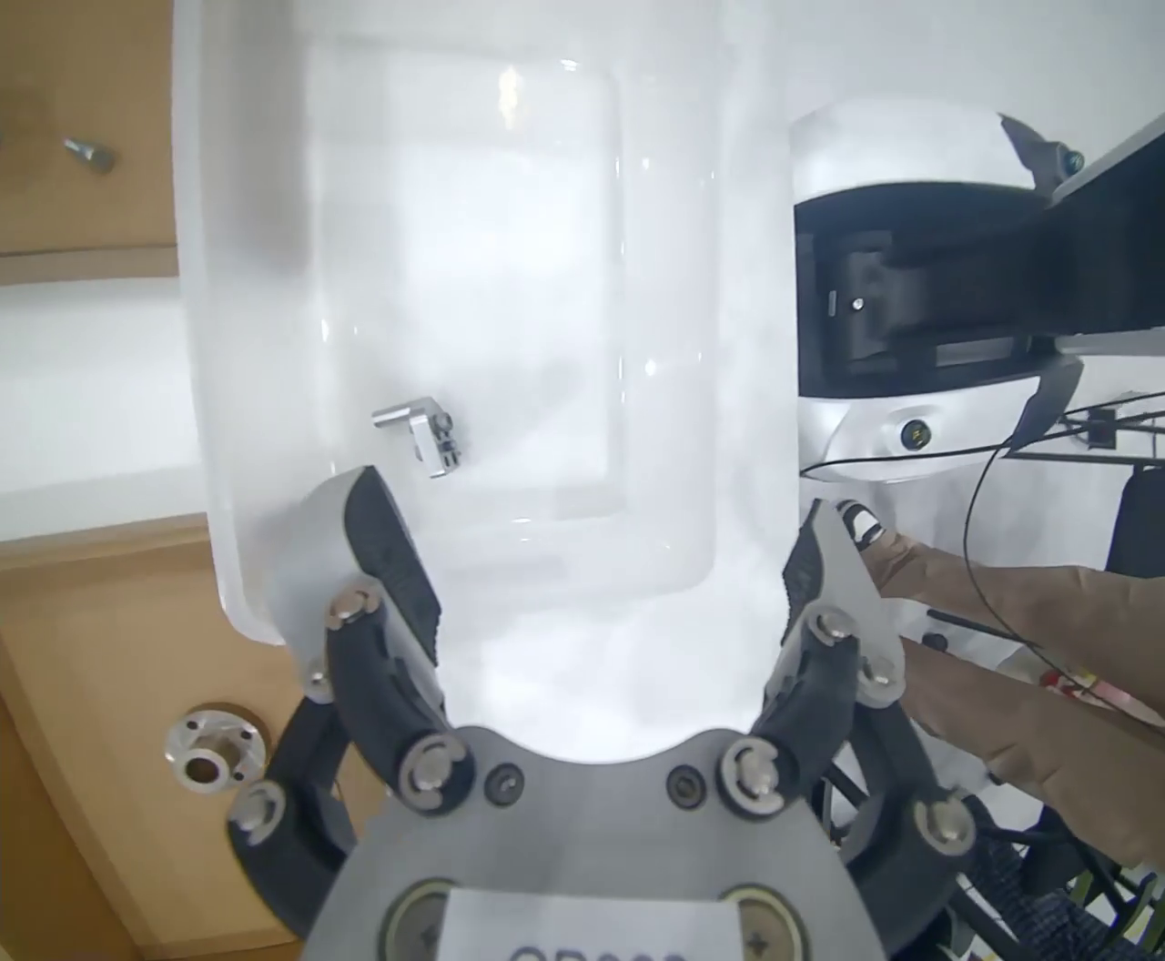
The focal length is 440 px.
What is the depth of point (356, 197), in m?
0.227
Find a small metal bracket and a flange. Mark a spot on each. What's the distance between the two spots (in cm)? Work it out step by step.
Small metal bracket: pixel (424, 436), depth ≈ 23.2 cm
Flange: pixel (206, 752), depth ≈ 23.7 cm
Gap across the image ≈ 22.7 cm
Depth gap = 23.7 - 23.2 = 0.5 cm
Straight-line distance = √(gap across the image² + depth gap²) = √(22.7² + 0.5²) = 22.7 cm
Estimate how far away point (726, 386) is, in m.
0.305
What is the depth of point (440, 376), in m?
0.252
